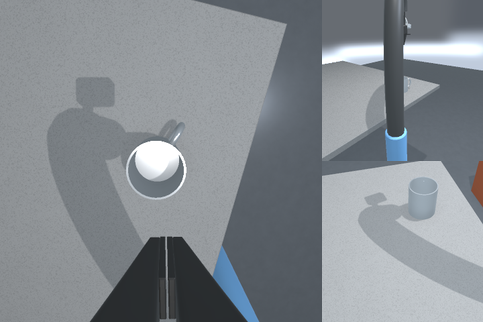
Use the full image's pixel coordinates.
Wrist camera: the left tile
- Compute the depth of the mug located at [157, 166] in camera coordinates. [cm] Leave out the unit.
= 42.5
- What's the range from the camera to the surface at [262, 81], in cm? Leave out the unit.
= 40.3
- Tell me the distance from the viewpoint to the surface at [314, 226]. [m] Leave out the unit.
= 1.452
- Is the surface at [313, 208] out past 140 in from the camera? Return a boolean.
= false
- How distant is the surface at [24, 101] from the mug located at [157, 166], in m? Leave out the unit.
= 0.259
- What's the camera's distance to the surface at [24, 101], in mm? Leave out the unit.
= 410
